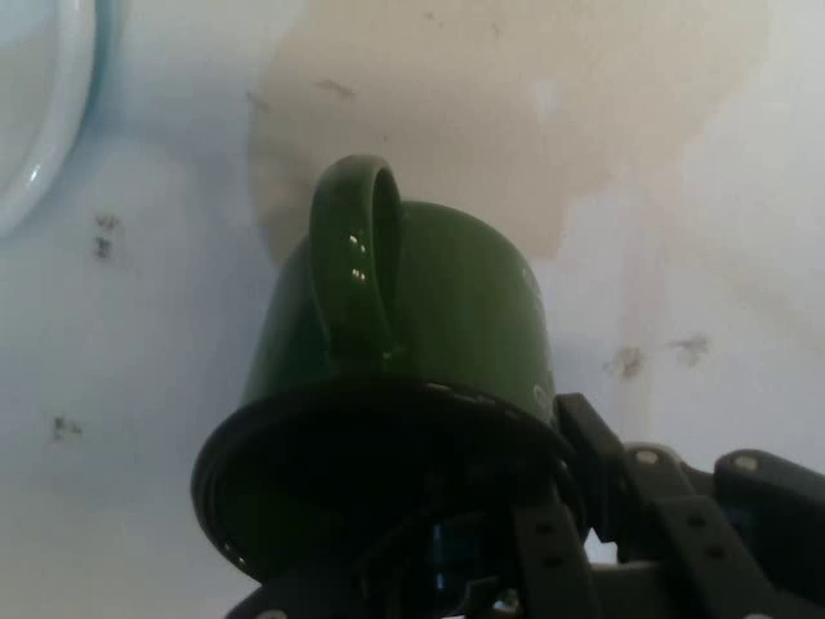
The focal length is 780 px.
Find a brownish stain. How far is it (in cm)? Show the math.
Pixel: (514, 116)
Opposite edges: (252, 131), (700, 131)
Span in pixels = 700 − 252 = 448 px
Actual span ≈ 13.7 cm
Depth = focal length × actual span ÷ span in pixels = 780 × 13.7 ÷ 448 = 23.9 cm
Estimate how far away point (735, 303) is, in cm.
25.3
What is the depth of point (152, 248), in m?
0.257
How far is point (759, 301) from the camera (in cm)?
25.2
